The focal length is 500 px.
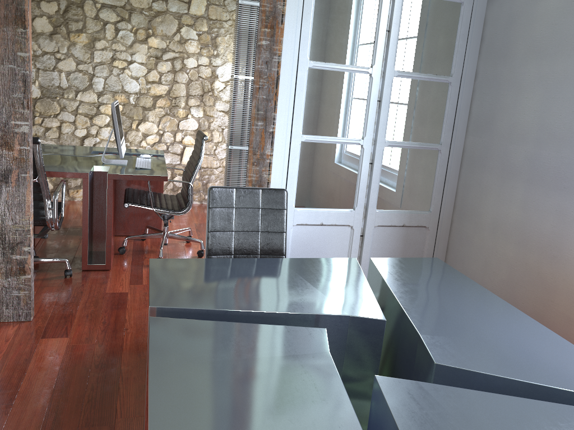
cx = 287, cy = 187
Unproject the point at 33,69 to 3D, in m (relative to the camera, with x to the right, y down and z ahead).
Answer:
(-2.62, -1.22, 5.14)

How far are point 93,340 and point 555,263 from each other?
246 cm

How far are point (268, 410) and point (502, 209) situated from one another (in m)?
2.14

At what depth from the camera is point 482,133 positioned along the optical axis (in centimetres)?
308

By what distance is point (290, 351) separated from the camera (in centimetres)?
153

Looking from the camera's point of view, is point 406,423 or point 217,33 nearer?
point 406,423

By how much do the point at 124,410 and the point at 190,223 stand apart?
298 centimetres

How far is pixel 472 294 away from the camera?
2122mm

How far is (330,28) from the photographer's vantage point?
9.42 feet

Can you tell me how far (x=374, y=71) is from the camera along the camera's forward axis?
2.98 m

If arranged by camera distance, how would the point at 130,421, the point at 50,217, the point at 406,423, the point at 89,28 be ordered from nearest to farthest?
1. the point at 406,423
2. the point at 130,421
3. the point at 50,217
4. the point at 89,28

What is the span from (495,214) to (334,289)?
4.60 feet

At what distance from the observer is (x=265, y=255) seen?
2.63m

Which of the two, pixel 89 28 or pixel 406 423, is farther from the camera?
pixel 89 28

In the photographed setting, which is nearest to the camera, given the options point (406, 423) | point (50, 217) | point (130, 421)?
point (406, 423)

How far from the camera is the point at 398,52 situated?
3011mm

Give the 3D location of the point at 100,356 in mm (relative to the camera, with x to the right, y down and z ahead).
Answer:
(-968, 879, 2569)

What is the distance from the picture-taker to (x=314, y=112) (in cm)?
295

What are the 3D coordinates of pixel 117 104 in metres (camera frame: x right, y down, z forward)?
(-1.36, -0.66, 3.98)

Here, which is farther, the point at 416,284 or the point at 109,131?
the point at 109,131

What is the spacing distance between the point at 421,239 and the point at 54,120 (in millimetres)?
4051

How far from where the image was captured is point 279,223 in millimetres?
2649

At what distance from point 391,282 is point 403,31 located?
160 cm
